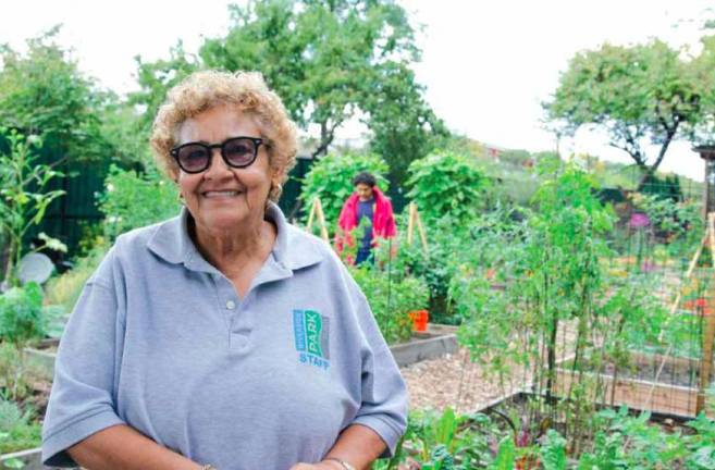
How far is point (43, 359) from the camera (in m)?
6.184
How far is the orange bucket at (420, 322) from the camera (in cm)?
820.3
